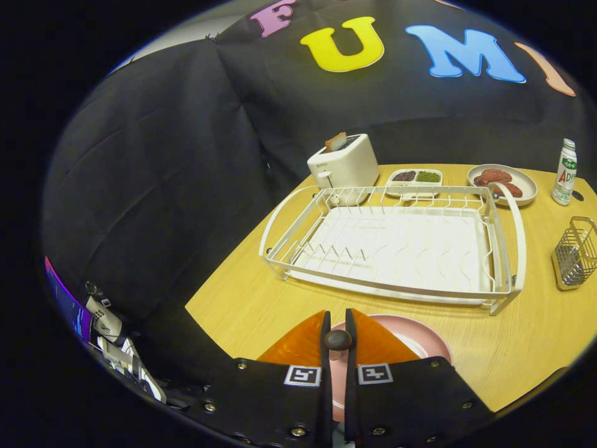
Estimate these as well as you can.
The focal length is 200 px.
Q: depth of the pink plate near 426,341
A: 170 mm
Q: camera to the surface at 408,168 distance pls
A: 604 mm
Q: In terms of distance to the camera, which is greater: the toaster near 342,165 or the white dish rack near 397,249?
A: the toaster
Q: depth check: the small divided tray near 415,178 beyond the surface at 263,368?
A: yep
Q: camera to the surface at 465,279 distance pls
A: 224 mm
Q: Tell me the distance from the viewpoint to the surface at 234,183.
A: 907 mm
